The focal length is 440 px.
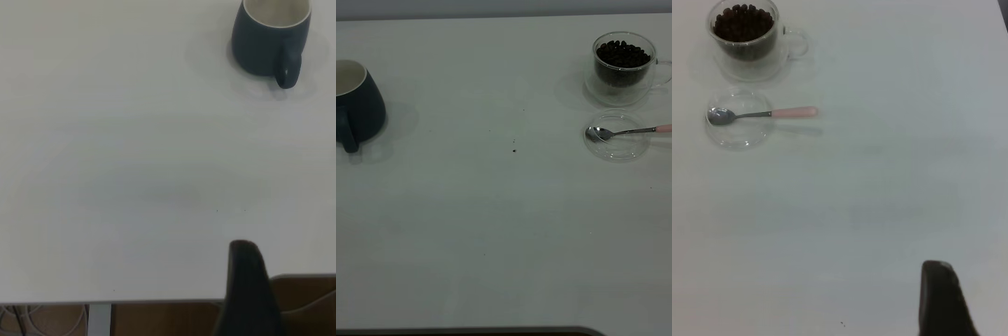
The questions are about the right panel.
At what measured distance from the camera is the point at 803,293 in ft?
1.496

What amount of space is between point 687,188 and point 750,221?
86mm

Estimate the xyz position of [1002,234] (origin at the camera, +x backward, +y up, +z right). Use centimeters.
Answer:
(-48.5, -7.3, 17.8)

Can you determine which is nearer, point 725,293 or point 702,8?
point 725,293

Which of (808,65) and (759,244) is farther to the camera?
(808,65)

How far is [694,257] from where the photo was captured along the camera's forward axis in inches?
18.71

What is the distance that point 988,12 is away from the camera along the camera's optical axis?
25.46 inches

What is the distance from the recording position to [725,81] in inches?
23.16

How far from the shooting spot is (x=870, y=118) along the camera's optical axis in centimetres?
55.9

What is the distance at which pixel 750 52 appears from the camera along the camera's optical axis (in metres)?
0.545

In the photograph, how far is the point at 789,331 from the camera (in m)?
0.439

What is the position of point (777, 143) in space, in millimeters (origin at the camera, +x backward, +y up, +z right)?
(-543, 31, -77)

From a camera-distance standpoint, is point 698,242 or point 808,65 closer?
point 698,242

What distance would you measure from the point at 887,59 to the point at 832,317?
0.348 m

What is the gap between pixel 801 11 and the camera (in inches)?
25.53

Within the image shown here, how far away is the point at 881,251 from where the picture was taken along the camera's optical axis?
1.566ft

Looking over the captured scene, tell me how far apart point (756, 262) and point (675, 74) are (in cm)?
28.5

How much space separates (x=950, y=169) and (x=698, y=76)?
348 millimetres

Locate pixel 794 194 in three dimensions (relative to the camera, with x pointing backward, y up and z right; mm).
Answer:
(-510, -30, -52)

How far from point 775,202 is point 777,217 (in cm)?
1.9

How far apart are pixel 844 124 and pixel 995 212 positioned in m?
0.207

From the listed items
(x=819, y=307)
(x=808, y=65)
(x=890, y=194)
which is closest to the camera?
(x=819, y=307)

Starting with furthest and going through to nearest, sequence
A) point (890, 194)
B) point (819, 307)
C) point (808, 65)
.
point (808, 65) → point (890, 194) → point (819, 307)
